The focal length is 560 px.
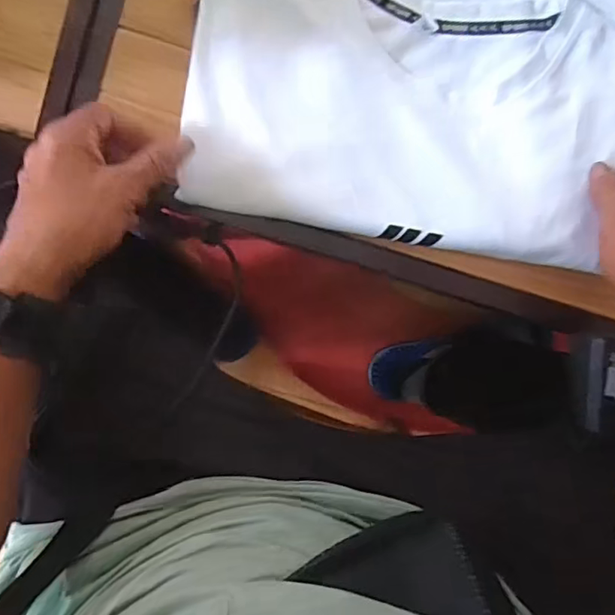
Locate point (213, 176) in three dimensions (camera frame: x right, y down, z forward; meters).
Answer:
(-0.070, -0.097, 0.419)

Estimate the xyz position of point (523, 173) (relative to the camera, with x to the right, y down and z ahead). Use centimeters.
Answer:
(16.2, -10.0, 42.6)

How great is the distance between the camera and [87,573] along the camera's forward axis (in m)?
0.353

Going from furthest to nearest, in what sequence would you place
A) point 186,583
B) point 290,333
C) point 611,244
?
point 290,333 → point 611,244 → point 186,583

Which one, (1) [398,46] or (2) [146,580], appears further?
(1) [398,46]

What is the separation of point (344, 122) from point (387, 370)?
0.437m

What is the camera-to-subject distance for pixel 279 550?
33.1cm

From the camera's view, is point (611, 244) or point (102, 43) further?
point (102, 43)

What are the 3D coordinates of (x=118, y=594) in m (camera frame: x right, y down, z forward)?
(-0.113, 0.172, 0.321)

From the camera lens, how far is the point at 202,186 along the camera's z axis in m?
0.420

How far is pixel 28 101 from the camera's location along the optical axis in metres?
0.434

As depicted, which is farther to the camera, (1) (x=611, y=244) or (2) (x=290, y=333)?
(2) (x=290, y=333)

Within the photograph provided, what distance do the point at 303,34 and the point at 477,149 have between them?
155 millimetres

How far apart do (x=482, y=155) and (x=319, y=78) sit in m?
0.136

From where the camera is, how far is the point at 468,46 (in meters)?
0.440

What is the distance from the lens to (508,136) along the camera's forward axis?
431 millimetres

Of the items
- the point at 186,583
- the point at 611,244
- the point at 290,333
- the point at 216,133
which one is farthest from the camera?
the point at 290,333

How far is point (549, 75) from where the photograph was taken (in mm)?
438

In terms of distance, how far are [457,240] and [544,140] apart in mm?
98

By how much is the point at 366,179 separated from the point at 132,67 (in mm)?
200

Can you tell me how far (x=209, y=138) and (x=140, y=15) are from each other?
11.2 cm

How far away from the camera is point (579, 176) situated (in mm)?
423

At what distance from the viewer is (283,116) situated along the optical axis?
42.3 cm
